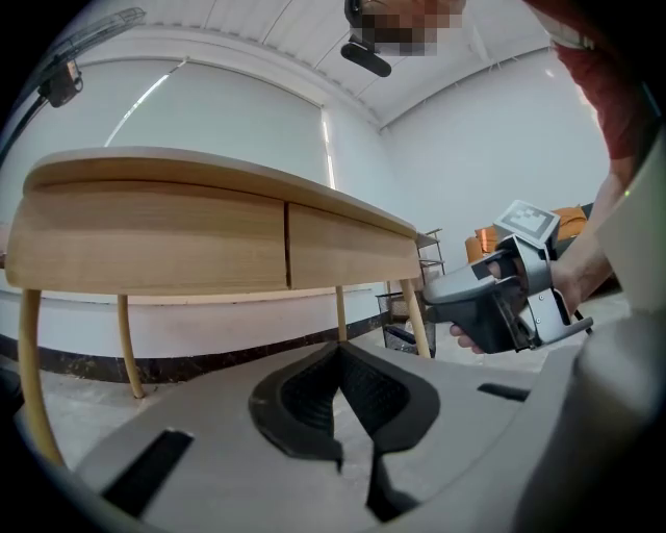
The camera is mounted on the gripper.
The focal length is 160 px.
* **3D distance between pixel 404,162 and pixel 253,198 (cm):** 234.7
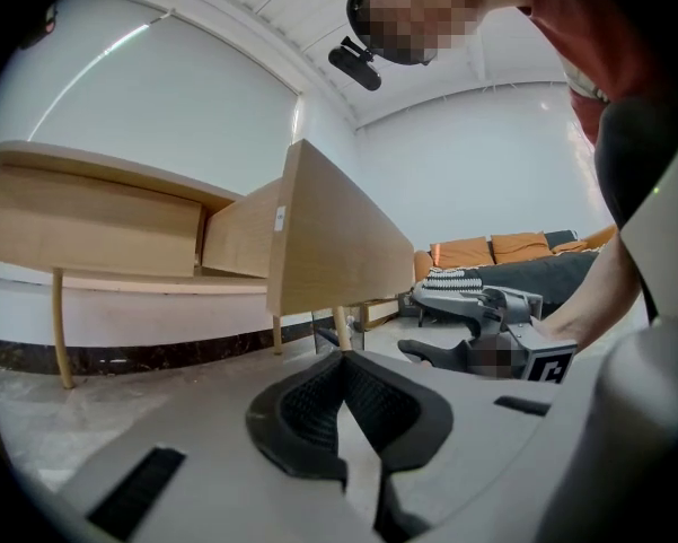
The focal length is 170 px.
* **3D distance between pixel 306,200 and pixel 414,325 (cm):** 130.5
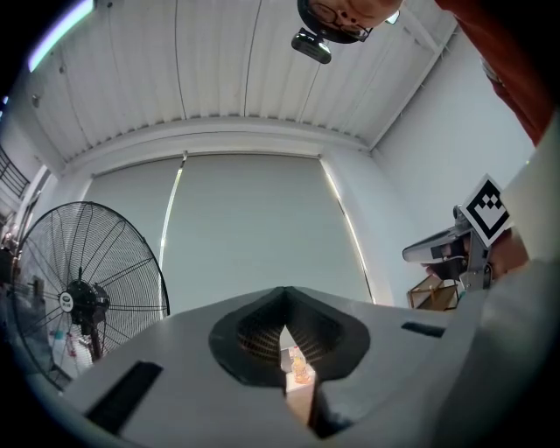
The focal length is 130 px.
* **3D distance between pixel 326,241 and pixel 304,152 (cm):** 120.1
